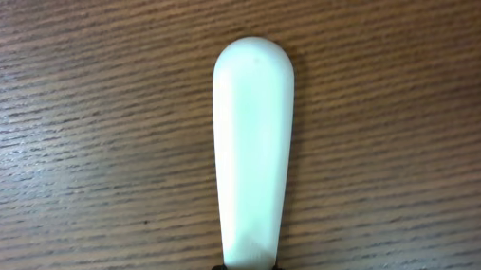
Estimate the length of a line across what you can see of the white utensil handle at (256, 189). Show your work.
Physical size ≈ 1.9 cm
Edge pixels: (218, 189), (284, 189)
Apparent size = 284 − 218 = 66 px
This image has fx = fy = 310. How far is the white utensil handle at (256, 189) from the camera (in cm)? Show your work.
Distance from the camera = focal length × physical size / apparent size = 310 × 1.9 / 66 = 8.9 cm
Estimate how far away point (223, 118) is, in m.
0.086
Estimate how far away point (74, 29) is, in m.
0.089
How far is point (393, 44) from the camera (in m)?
0.088
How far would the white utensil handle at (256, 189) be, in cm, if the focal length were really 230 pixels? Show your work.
Distance from the camera = focal length × physical size / apparent size = 230 × 1.9 / 66 = 6.6 cm
